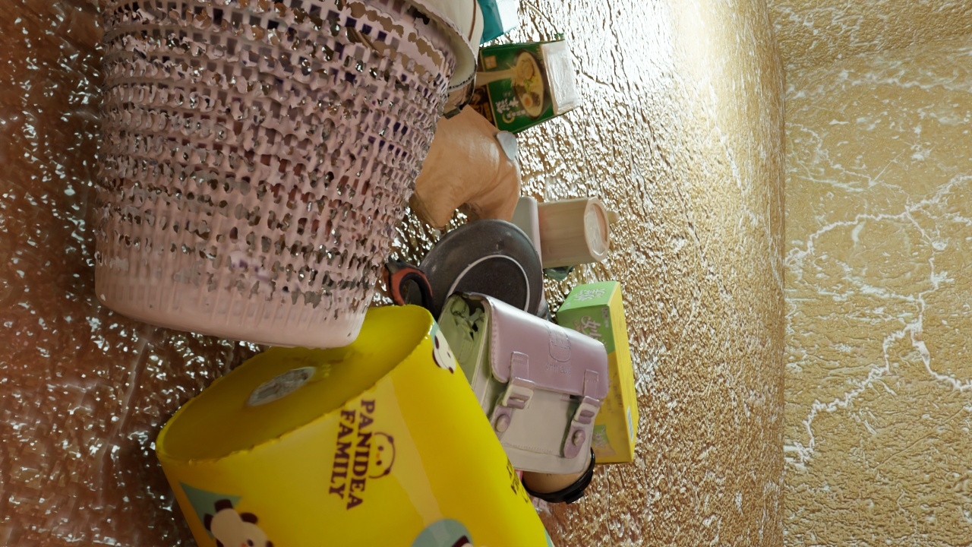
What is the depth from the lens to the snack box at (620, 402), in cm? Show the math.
Opposite edges: (584, 283), (612, 463)
True size across the view ≈ 24.5 cm
Apparent size = √((612 − 584)² + (463 − 283)²) = 182 px
Focal length ≈ 700 px
Depth = focal length × true size / apparent size = 700 × 24.5 / 182 = 94.2 cm
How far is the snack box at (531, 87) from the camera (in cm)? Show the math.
Opposite edges: (469, 104), (579, 103)
True size across the view ≈ 12.6 cm
Apparent size = √((579 − 469)² + (104 − 103)²) = 110 px
Depth = focal length × true size / apparent size = 700 × 12.6 / 110 = 80.2 cm
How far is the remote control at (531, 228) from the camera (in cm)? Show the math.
Opposite edges: (525, 196), (533, 313)
True size across the view ≈ 13.7 cm
Apparent size = √((533 − 525)² + (313 − 196)²) = 117 px
Depth = focal length × true size / apparent size = 700 × 13.7 / 117 = 82.0 cm
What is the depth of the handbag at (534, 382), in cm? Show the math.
Opposite edges: (521, 310), (521, 471)
True size across the view ≈ 15.3 cm
Apparent size = 471 − 310 = 161 px
Depth = focal length × true size / apparent size = 700 × 15.3 / 161 = 66.5 cm
